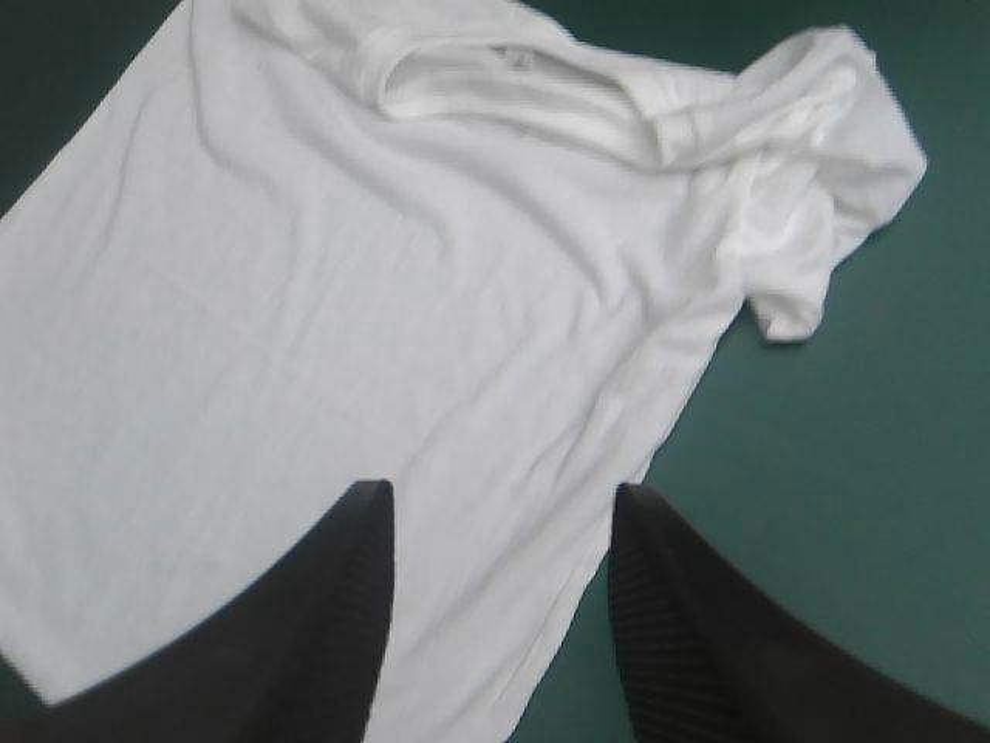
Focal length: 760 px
Where does the T-shirt seen at 355,263 sit, left or right, with respect to the gripper?
left
Where does the cover seen at 418,325 sit, left or right, with respect to the gripper?
left
Along the gripper's forward direction, how far do the fingertips have left to the cover seen at 418,325? Answer in centimeters.
29.1
